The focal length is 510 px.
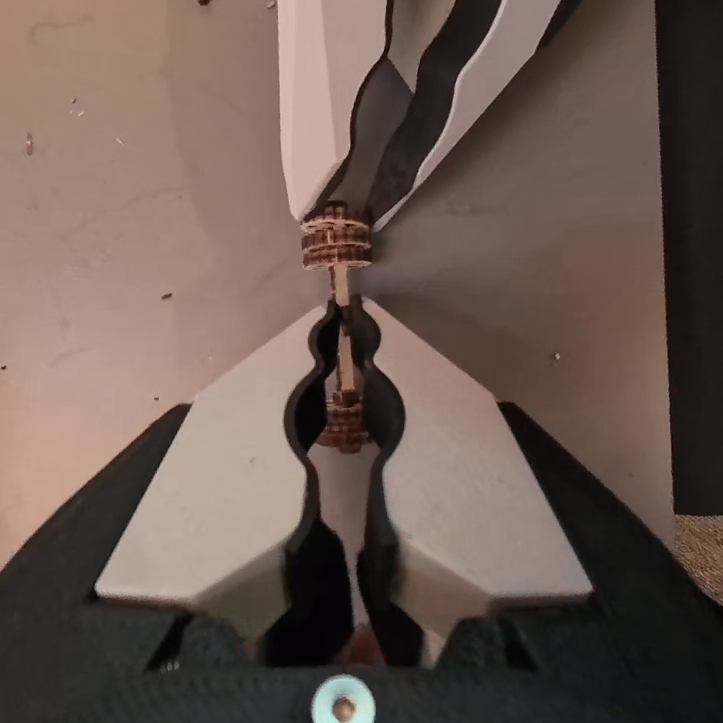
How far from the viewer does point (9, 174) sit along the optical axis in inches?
6.17

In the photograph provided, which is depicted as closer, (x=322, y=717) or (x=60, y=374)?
(x=322, y=717)

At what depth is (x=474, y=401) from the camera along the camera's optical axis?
0.316 ft

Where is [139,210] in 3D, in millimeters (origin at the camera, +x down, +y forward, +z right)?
(-48, 161, -72)

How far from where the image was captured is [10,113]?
156 millimetres

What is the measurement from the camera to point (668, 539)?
7.18 inches

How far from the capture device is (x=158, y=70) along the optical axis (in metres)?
0.160

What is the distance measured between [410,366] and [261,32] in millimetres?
129

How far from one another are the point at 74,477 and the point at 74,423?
0.058 ft

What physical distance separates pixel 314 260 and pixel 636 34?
0.134 metres

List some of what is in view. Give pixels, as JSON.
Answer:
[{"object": "axle", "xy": [343, 359]}]

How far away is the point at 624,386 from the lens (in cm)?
17.9

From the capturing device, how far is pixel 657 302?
0.177 metres

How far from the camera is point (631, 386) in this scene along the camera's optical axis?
17.9 centimetres

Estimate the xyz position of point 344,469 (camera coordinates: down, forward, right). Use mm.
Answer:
(37, 171, -6)

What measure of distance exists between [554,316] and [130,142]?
0.151 m
